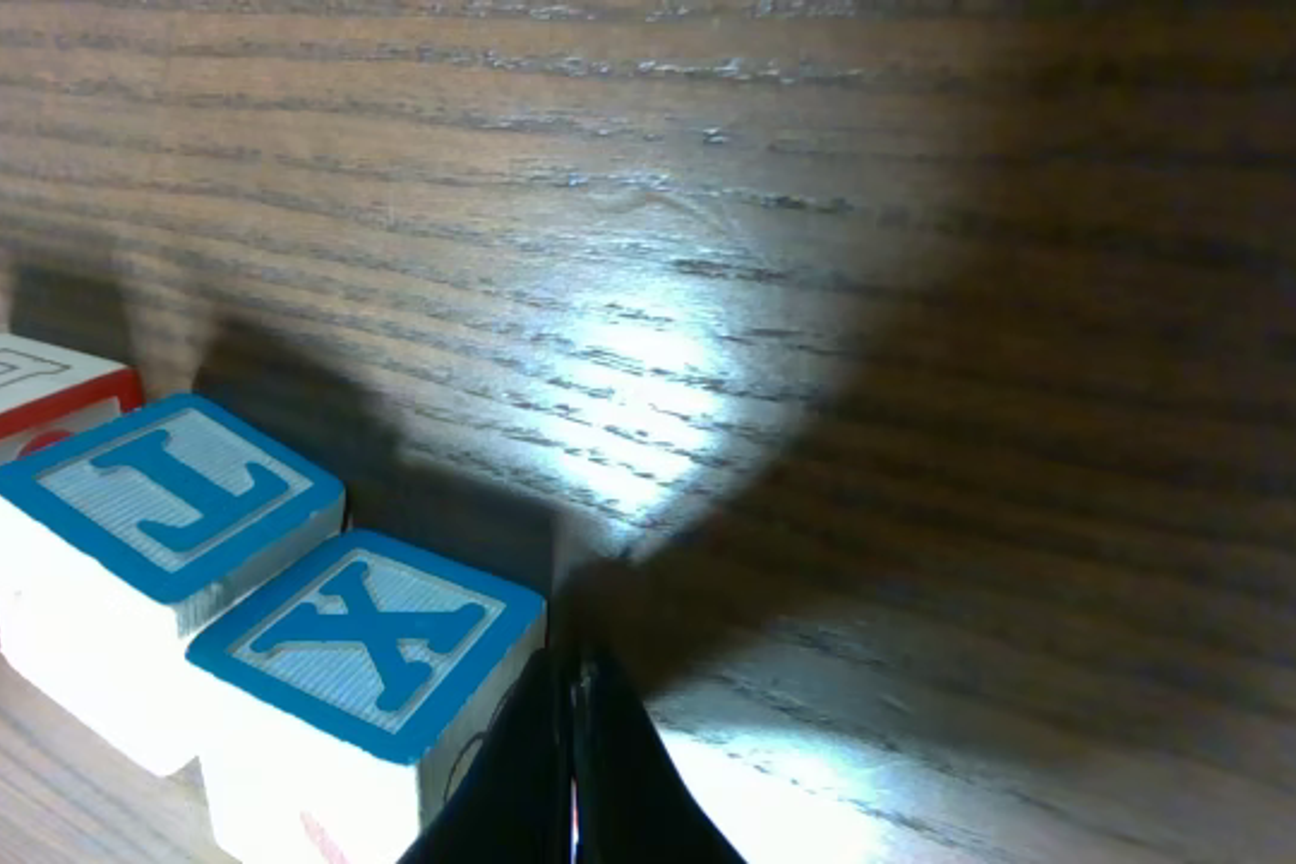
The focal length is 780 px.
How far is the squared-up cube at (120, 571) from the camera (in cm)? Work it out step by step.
Actual size: about 4.1 cm
Endpoints: (45, 689), (222, 412)
Size in the image = sqrt((222 - 45)^2 + (689 - 412)^2) = 329 px
Depth = focal length * actual size / size in the image = 780 * 4.1 / 329 = 9.7 cm
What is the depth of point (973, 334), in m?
0.063
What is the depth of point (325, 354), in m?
0.096
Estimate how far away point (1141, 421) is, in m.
0.060
